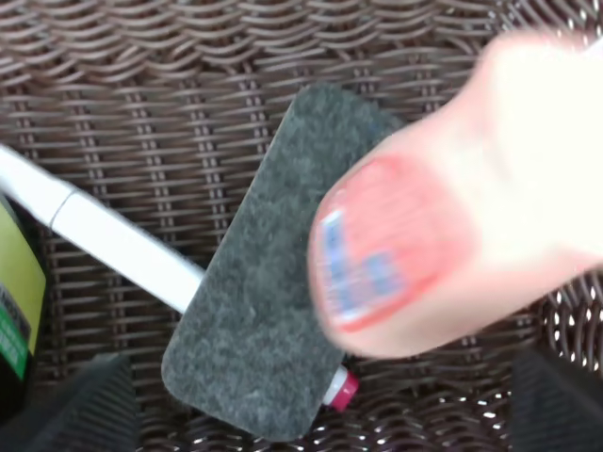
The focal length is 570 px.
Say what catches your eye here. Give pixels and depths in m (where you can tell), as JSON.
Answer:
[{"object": "bottle", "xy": [443, 217]}, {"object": "eraser", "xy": [274, 273], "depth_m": 0.179}, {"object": "marker", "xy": [114, 236], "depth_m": 0.191}]

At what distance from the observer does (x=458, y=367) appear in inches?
8.18

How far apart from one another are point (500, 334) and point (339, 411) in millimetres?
65

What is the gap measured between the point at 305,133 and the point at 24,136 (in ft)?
0.34

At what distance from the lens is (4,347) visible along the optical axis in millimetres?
159

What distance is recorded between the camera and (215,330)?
0.582ft

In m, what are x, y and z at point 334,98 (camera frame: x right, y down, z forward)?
(0.009, -0.043, 0.188)

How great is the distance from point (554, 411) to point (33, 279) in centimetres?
15.9

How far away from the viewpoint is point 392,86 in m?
0.20

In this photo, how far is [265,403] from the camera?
0.580ft

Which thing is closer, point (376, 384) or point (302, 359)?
point (302, 359)

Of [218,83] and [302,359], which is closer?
[302,359]

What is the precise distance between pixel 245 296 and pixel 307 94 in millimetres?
69

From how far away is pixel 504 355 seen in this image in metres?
0.21

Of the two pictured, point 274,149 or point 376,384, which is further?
point 376,384

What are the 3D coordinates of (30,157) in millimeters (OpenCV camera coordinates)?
(-98, -26, 205)

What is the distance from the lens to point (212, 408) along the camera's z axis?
6.93 inches

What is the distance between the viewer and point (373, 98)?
0.20 meters
